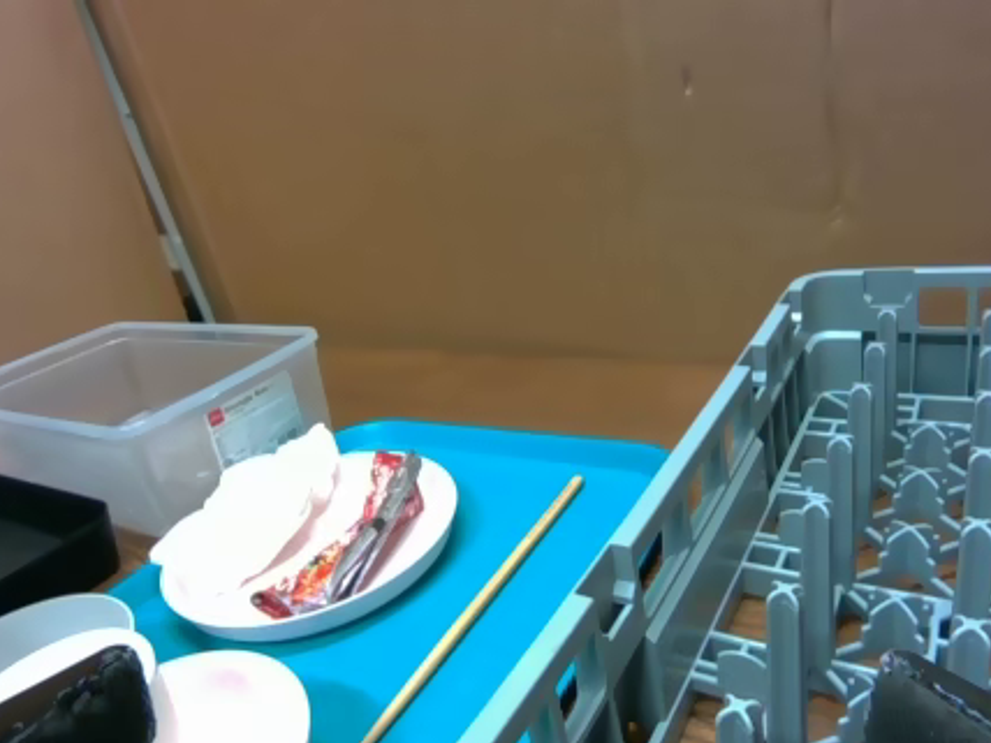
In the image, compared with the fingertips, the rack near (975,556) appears higher.
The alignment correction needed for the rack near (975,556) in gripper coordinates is 0.203 m to the right and 0.120 m down.
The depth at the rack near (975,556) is 0.324 m.
